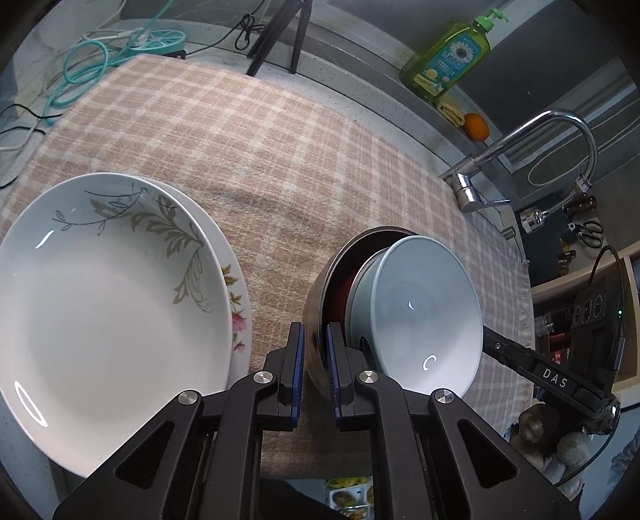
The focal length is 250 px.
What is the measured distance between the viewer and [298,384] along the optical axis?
0.078 metres

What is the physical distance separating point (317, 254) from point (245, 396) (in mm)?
160

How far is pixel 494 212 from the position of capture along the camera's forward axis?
559 mm

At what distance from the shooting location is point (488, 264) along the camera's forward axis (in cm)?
37.3

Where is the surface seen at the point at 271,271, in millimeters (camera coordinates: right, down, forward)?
(-35, 4, 194)

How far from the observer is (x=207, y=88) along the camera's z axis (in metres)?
0.223

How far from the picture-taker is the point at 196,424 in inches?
2.21

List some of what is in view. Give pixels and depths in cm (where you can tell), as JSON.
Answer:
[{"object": "flowered plate", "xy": [239, 312], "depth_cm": 14.6}, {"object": "leaf-patterned plate", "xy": [108, 296], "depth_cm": 11.3}, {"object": "steel bowl", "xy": [316, 320]}, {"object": "checked cloth", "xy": [280, 168], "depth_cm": 22.7}, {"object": "blue bowl", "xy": [424, 312], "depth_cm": 14.6}]

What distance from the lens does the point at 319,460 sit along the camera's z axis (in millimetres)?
160

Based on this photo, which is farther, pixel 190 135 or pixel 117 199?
pixel 190 135

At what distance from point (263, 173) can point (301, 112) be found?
0.130 meters

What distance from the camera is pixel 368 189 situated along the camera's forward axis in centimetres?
27.2

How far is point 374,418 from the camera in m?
0.063

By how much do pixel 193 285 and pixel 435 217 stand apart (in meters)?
0.323

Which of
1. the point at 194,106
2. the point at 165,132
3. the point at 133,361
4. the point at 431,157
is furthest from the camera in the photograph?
the point at 431,157

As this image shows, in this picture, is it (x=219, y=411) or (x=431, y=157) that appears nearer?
(x=219, y=411)

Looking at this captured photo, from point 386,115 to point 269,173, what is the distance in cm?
35.7

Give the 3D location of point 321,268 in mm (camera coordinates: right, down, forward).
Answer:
(5, 3, 214)
